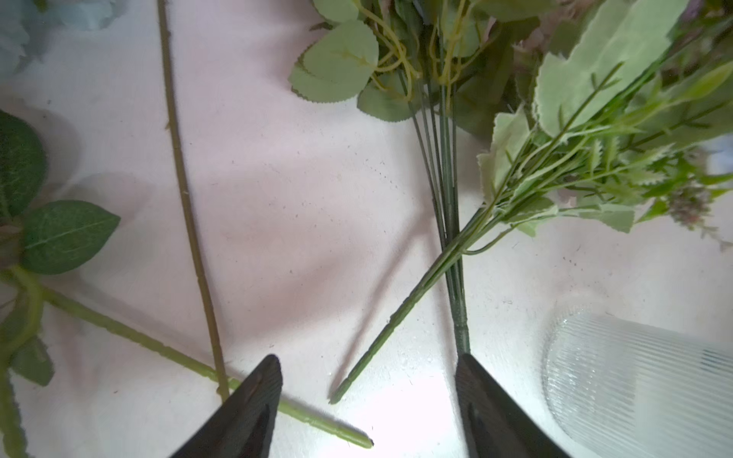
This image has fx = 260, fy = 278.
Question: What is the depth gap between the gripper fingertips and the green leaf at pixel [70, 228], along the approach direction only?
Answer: 0.04 meters

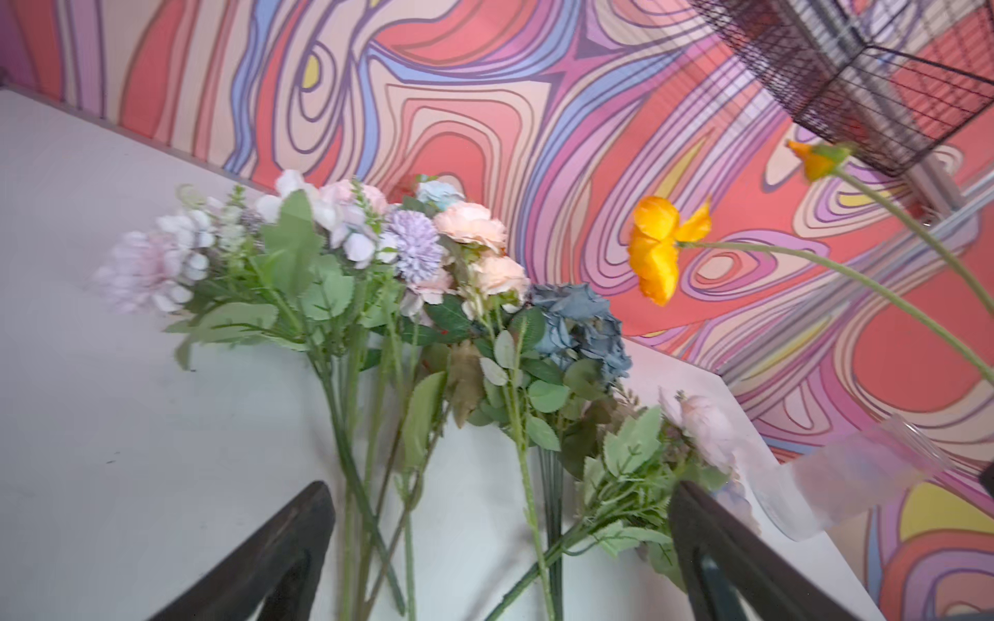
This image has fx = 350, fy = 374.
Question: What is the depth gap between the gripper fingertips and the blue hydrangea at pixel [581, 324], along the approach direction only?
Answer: 0.27 meters

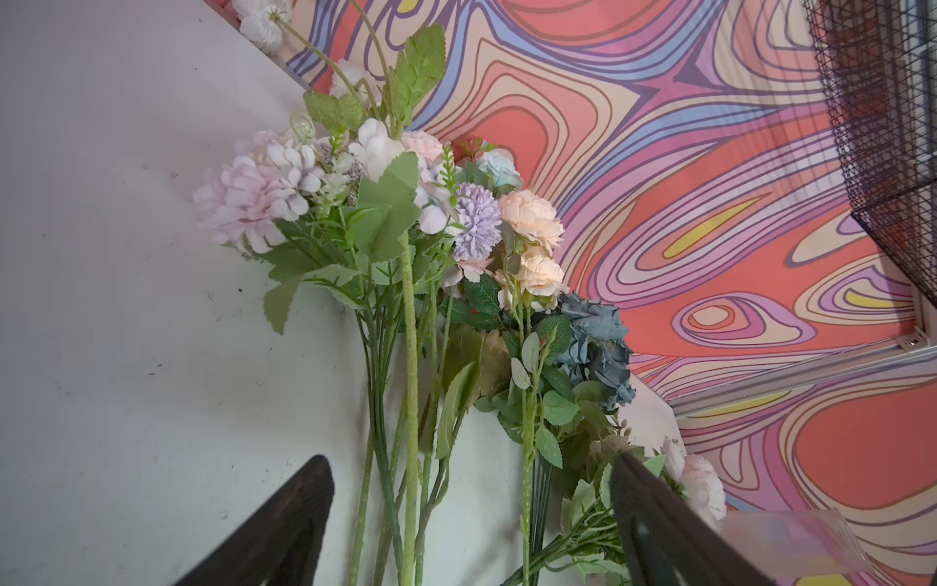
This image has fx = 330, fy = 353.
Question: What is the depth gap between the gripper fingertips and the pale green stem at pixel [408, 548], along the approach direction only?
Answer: 0.04 meters

